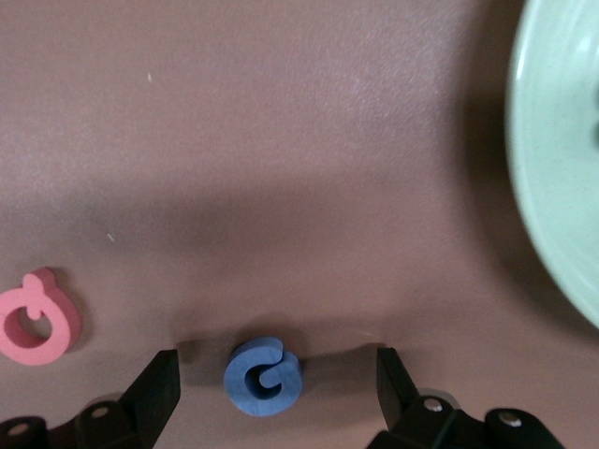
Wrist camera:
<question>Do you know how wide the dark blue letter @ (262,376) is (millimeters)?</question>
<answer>32 mm</answer>
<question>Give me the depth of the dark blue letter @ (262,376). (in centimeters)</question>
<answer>14.5 cm</answer>
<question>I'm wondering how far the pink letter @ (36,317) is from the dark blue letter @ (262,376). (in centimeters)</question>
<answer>9.1 cm</answer>
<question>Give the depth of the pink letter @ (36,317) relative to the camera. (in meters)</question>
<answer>0.139 m</answer>
